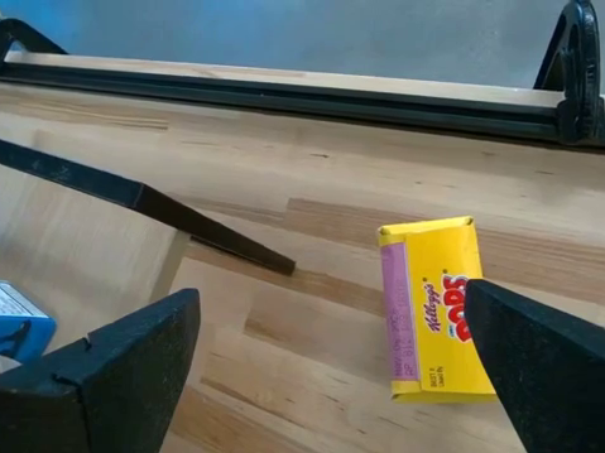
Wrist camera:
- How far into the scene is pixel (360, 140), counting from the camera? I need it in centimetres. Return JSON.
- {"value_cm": 33.3}
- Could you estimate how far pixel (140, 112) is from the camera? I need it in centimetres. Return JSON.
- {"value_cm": 41.7}
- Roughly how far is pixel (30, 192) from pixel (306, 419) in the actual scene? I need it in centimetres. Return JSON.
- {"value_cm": 22.9}
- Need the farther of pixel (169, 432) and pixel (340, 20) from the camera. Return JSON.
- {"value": "pixel (340, 20)"}
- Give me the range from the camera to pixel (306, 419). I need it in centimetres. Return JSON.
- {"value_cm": 28.9}
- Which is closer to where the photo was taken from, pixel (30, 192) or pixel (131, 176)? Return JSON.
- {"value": "pixel (30, 192)"}
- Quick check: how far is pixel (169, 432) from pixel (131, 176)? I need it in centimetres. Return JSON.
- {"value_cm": 23.6}
